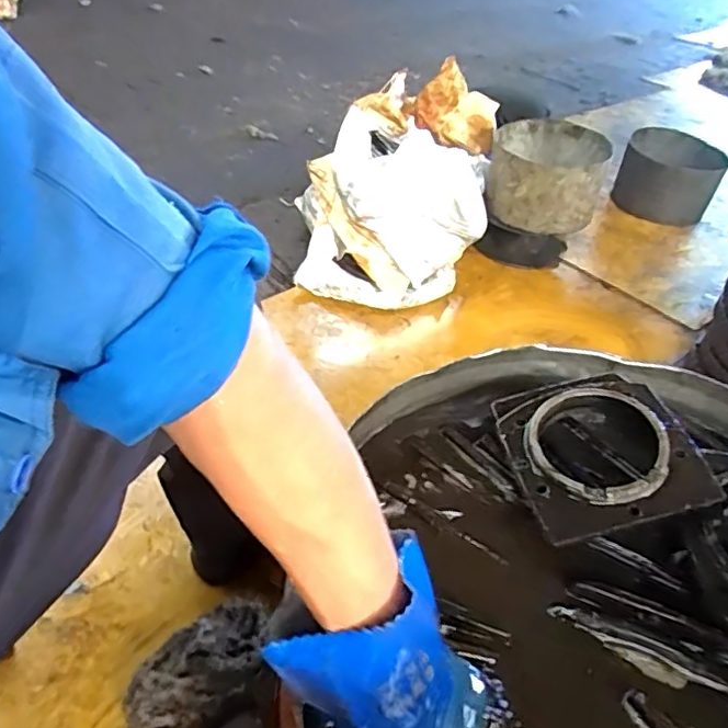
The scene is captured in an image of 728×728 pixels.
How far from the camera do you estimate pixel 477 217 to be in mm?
1532

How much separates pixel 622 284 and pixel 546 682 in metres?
1.284

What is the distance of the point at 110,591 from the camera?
0.885m

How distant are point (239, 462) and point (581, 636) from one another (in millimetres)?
359

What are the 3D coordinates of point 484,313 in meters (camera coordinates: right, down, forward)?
(0.280, -0.125, 1.458)

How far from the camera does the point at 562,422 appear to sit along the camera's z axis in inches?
27.32

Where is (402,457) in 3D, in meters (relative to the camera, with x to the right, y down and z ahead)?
(0.038, 0.092, 0.634)

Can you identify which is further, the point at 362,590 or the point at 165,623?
the point at 165,623

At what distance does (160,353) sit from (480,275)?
4.717 ft

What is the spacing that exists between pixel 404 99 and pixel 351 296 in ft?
2.076

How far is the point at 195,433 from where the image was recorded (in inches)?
12.25

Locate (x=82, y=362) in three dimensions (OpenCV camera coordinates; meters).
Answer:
(-0.128, -0.001, 0.276)

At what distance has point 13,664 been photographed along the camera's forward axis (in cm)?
81.3

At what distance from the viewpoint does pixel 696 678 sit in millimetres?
506

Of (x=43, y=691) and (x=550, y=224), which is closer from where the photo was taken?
(x=43, y=691)

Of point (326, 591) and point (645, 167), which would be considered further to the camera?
point (645, 167)

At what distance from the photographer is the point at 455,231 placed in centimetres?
151.0

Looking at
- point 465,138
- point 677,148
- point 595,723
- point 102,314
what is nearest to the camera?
point 102,314

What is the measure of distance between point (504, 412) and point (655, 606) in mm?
215

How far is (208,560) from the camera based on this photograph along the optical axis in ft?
2.934

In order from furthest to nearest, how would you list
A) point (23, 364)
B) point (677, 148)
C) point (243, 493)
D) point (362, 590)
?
1. point (677, 148)
2. point (362, 590)
3. point (243, 493)
4. point (23, 364)

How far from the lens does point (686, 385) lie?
0.700m

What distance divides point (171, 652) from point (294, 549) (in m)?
0.555
